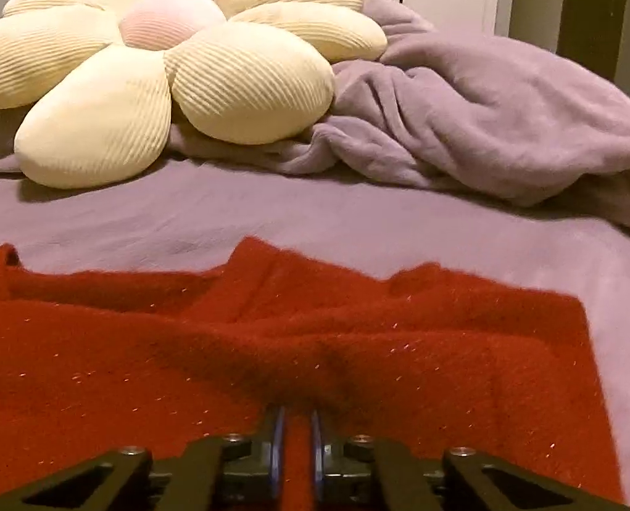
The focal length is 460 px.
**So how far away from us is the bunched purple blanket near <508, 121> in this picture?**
Roughly 35 centimetres from the viewpoint.

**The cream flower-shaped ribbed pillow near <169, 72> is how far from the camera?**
Roughly 45 centimetres.

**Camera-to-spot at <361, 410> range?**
About 14 centimetres from the camera.

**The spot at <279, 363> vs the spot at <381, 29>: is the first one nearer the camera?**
yep

